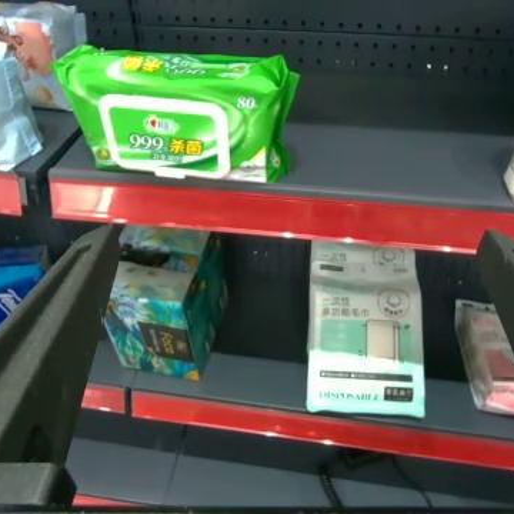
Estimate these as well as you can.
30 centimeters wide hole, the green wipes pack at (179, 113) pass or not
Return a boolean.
true
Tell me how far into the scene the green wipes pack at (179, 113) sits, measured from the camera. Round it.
39 centimeters
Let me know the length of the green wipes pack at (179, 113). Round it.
18 centimeters
